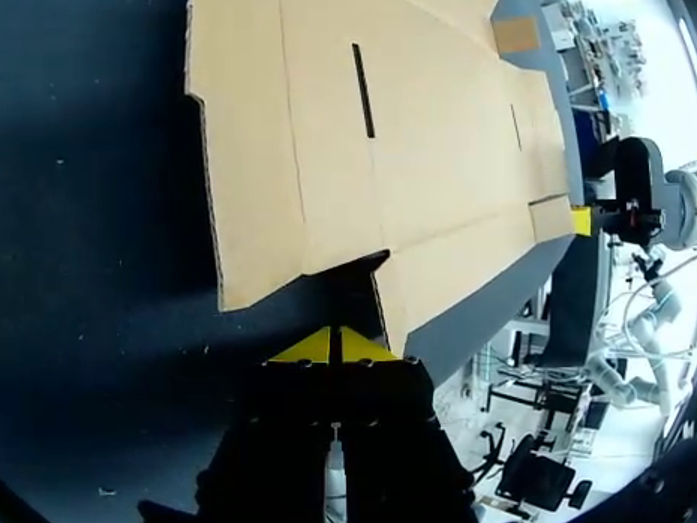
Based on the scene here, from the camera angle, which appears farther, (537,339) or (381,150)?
(537,339)

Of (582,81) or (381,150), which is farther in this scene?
(582,81)

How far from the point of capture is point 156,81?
2.66 inches

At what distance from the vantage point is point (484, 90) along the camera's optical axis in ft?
0.63

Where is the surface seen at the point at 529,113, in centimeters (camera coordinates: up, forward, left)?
(14.1, 25.5, -18.6)

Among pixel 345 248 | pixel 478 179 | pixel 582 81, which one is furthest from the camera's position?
pixel 582 81

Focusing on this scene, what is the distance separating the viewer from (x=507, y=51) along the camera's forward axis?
0.21m

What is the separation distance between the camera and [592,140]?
2.85m

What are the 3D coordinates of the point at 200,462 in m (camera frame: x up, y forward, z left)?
(-0.073, 0.086, 0.050)

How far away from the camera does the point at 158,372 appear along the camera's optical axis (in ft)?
0.25

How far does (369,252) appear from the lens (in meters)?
0.12

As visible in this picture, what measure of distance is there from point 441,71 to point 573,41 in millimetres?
4038

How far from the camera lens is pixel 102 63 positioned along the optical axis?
0.06 meters

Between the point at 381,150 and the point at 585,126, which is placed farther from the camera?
the point at 585,126

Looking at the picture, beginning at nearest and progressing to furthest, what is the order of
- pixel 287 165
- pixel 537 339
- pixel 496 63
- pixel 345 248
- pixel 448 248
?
1. pixel 287 165
2. pixel 345 248
3. pixel 448 248
4. pixel 496 63
5. pixel 537 339

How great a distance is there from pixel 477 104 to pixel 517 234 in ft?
0.35

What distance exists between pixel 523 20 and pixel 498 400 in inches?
110.63

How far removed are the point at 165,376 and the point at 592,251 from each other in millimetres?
1264

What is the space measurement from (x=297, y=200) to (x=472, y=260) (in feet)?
0.40

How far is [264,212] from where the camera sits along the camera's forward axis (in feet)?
0.26

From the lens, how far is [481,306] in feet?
0.65

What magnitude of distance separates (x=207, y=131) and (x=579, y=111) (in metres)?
4.45

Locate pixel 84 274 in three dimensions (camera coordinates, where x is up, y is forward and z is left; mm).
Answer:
(-7, 62, 69)
